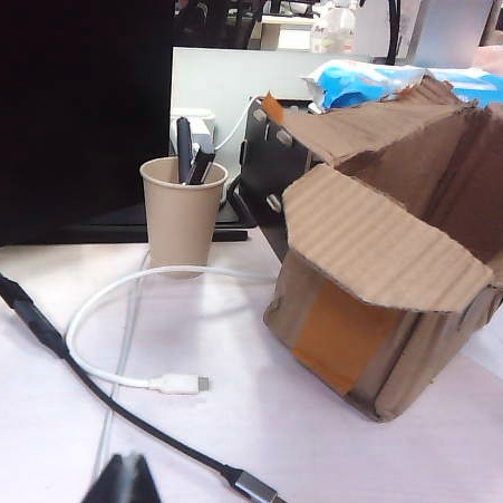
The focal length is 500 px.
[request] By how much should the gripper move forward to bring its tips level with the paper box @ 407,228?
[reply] Around 15.5cm.
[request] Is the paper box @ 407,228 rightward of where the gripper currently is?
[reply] Yes.
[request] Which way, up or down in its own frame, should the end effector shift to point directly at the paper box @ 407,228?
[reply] Down.
